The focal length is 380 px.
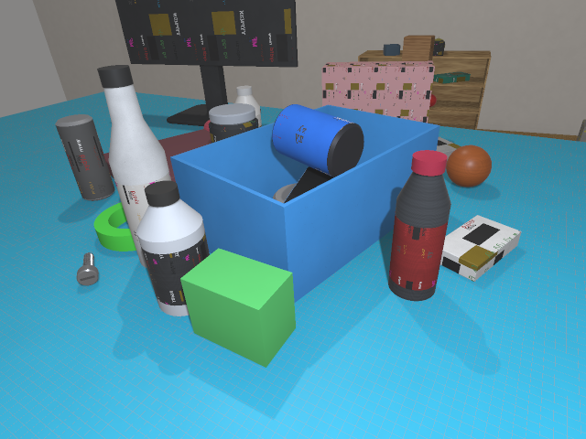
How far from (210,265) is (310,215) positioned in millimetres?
109

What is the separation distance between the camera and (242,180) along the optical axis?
562mm

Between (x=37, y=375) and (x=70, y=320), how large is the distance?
0.222 feet

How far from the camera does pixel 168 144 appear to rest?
0.787m

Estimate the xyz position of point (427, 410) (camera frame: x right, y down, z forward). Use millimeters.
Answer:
(105, 150, 301)

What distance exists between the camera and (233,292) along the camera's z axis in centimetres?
32.5

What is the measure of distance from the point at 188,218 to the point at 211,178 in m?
0.068

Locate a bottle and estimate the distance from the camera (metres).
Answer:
(170,244), 0.358 metres

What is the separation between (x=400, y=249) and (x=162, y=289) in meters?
0.243

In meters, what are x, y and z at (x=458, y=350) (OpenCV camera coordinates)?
(0.150, 0.119, 0.348)

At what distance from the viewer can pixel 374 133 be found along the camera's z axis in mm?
601

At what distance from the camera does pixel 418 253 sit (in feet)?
1.230

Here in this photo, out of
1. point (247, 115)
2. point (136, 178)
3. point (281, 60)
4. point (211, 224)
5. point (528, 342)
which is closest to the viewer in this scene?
point (528, 342)

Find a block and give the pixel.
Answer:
[241,305]

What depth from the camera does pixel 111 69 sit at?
374mm

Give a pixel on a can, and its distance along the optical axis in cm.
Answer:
(85,156), 60.6 cm

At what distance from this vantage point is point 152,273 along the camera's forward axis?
1.255ft

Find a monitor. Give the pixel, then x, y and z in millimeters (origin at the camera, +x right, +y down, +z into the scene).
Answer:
(210, 40), at (-205, -443, 951)

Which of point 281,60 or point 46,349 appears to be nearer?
point 46,349

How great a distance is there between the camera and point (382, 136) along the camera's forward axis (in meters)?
0.593

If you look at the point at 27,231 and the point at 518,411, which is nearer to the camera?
the point at 518,411
